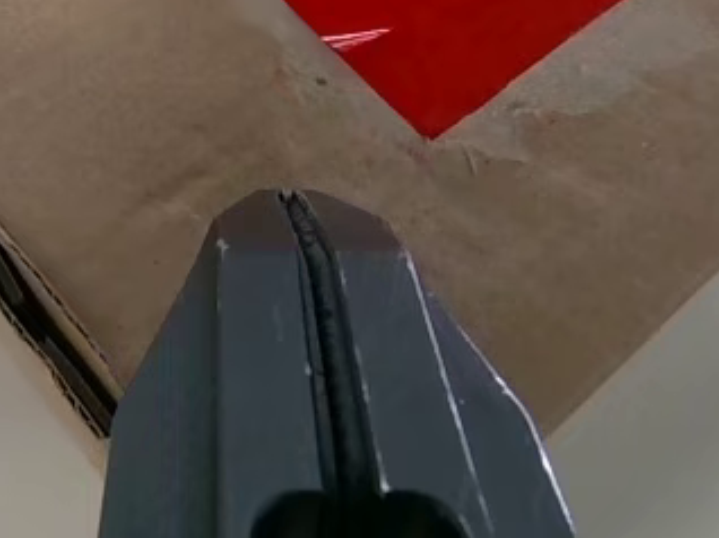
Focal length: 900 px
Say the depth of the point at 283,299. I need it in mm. approx. 71 mm
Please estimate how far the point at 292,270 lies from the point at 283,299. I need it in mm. approx. 7 mm
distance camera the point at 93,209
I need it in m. approx. 0.100 m
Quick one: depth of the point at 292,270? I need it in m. approx. 0.078 m
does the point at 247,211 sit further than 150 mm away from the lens no
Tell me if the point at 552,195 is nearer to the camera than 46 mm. no
